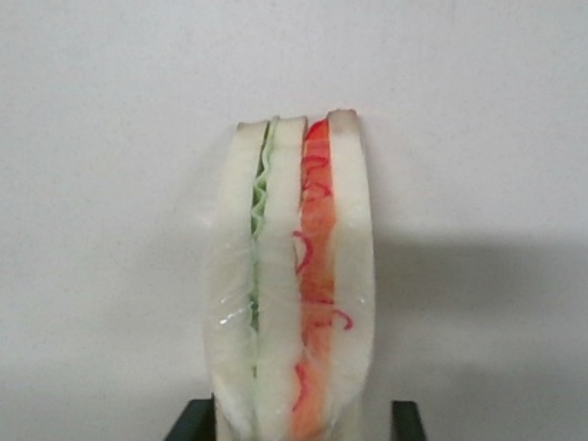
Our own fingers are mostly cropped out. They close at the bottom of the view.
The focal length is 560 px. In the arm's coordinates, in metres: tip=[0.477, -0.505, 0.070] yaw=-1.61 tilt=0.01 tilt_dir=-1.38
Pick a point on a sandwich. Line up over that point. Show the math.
Sandwich: pixel (293, 300)
Going straight down, the gripper lands at: (305, 425)
Error right in the image ≈ -0.003 m
Error up in the image ≈ 0.039 m
Image right, in the arm's axes = (cos(yaw), sin(yaw)) = (cos(-1.61), sin(-1.61)) = (-0.039, -0.999)
Image up, in the arm's axes = (-sin(yaw), cos(yaw)) = (0.999, -0.039)
Move = error right · image right + error up · image up = -0.003 · (-0.039, -0.999) + 0.039 · (0.999, -0.039) = (0.039, 0.001) m
New position = tip + move = (0.477, -0.505) + (0.039, 0.001) = (0.516, -0.504) m
Distance to move = √(0.039² + 0.001²) = 0.039 m
Lined up to begin with (within 0.02 m)? 0.039 ≥ 0.02, so no
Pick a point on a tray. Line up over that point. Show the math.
Tray: pixel (571, 113)
Going straight down, the gripper lands at: (305, 425)
Error right in the image ≈ 0.101 m
Error up in the image ≈ 0.093 m
Image right, in the arm's axes = (cos(yaw), sin(yaw)) = (cos(-1.61), sin(-1.61)) = (-0.039, -0.999)
Image up, in the arm's axes = (-sin(yaw), cos(yaw)) = (0.999, -0.039)
Move = error right · image right + error up · image up = 0.101 · (-0.039, -0.999) + 0.093 · (0.999, -0.039) = (0.089, -0.105) m
New position = tip + move = (0.477, -0.505) + (0.089, -0.105) = (0.566, -0.610) m
Distance to move = √(0.089² + (-0.105)²) = 0.138 m
Lined up to begin with (within 0.02 m)? 0.138 ≥ 0.02, so no
